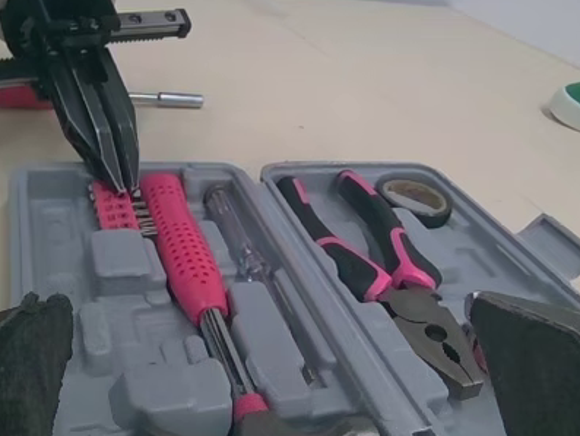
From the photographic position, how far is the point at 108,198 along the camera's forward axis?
0.259 m

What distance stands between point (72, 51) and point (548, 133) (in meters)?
0.443

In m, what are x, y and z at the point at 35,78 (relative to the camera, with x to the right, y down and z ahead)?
(-0.123, -0.068, 0.271)

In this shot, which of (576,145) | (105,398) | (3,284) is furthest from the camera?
(576,145)

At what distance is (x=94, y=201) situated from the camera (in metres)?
0.260

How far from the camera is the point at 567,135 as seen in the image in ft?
1.839

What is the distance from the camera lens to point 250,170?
354 millimetres

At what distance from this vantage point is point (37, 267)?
8.96 inches

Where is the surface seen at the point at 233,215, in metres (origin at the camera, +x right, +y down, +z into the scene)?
(-0.028, -0.001, 0.279)

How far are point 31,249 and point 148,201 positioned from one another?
58 mm

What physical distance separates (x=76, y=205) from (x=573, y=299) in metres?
0.238

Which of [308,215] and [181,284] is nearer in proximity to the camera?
[181,284]

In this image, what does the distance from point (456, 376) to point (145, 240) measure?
5.33 inches

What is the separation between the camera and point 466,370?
0.707 ft

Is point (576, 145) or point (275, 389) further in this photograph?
point (576, 145)

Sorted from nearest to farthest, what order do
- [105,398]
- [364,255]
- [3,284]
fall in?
1. [105,398]
2. [3,284]
3. [364,255]

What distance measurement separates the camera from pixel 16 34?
0.858 feet

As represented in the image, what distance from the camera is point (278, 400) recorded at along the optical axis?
0.617 ft

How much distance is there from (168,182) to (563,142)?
405 mm

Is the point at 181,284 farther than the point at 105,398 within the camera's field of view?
Yes

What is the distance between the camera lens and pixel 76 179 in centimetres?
26.5

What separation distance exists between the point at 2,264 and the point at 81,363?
7.2 cm

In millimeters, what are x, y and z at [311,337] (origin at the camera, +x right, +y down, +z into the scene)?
(8, 45, 214)
